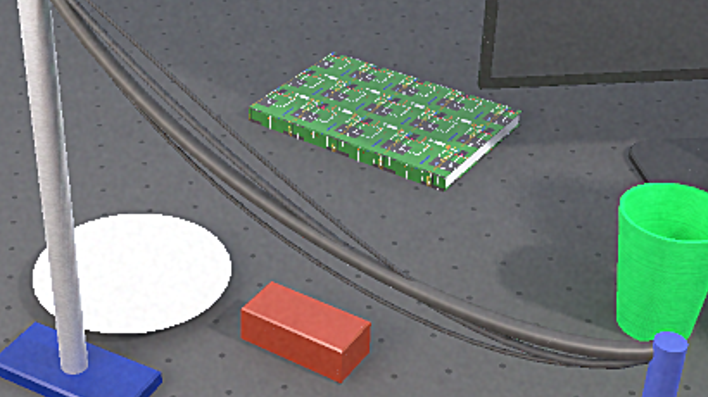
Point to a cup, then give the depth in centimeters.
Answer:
(667, 266), 94.5 centimeters

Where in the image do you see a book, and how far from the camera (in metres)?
(387, 119), 1.257 metres

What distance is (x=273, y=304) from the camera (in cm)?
96.4

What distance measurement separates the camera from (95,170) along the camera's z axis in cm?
118.5

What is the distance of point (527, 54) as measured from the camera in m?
1.077

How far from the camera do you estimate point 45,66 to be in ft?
2.509

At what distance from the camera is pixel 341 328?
94.3 centimetres

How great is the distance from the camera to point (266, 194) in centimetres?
74.3

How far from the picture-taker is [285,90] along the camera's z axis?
4.280ft

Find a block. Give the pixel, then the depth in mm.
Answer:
(306,332), 937 mm
